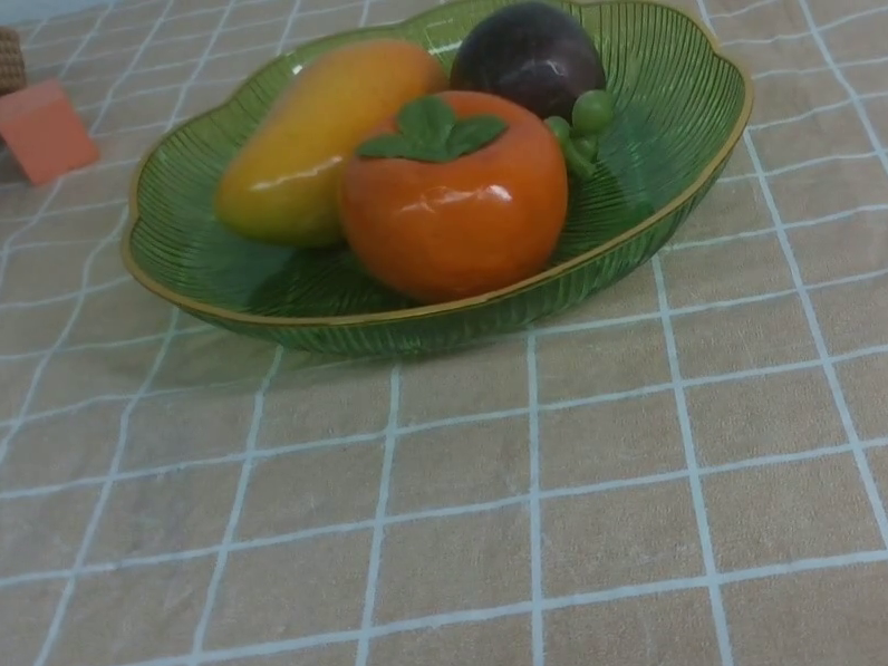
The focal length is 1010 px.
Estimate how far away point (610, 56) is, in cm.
47.1
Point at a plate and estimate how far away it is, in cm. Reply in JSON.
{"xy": [291, 297], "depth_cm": 40.8}
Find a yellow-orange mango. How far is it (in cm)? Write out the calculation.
Position in the image: (277, 196)
Edge pixels: (260, 240), (396, 39)
Size in the image = √((396 − 260)² + (240 − 39)²) = 243 px
Actual size ≈ 10.2 cm
Depth = focal length × actual size / size in the image = 1010 × 10.2 / 243 = 42.4 cm
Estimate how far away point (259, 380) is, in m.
0.375
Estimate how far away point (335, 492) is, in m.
0.325
